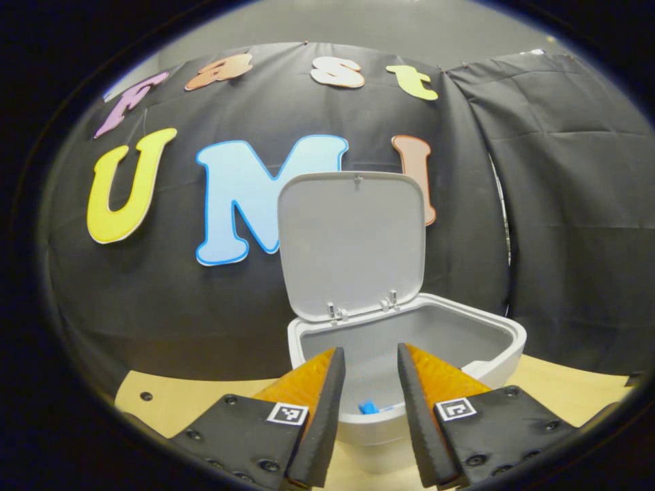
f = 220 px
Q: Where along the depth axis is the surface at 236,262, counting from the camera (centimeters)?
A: 50.5 cm
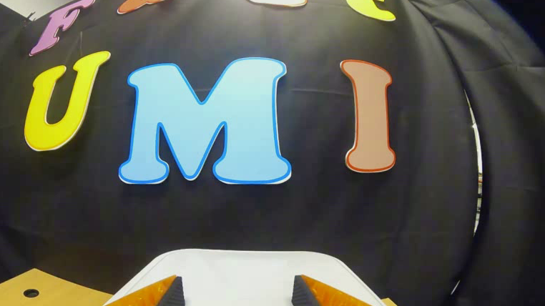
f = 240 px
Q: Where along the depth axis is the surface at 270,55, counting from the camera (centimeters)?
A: 46.4 cm
